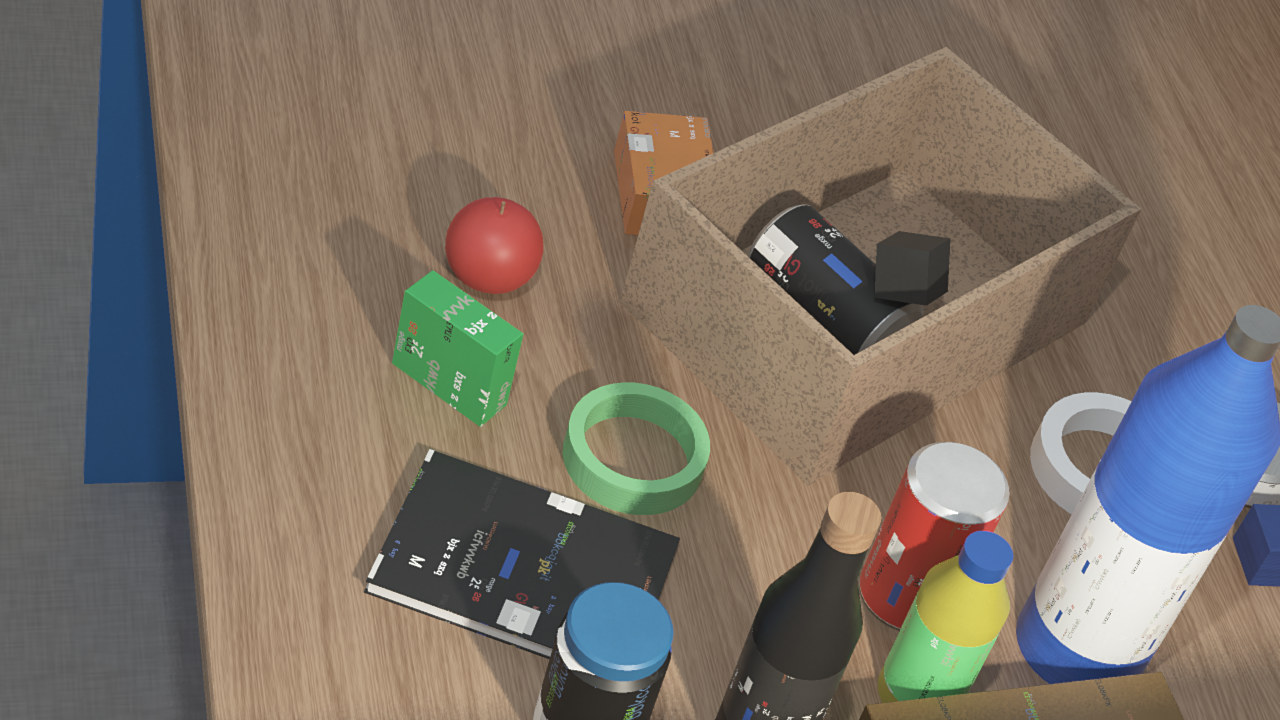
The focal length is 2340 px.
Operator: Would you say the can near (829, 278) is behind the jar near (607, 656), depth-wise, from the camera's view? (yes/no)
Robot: Yes.
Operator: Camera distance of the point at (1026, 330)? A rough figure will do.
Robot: 169 centimeters.
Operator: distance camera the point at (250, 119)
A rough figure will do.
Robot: 173 centimeters.
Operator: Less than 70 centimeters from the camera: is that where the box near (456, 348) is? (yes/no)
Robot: No.
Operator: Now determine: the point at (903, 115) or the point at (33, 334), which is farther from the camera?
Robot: The point at (33, 334).
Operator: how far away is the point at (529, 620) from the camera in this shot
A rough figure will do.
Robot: 146 centimeters.
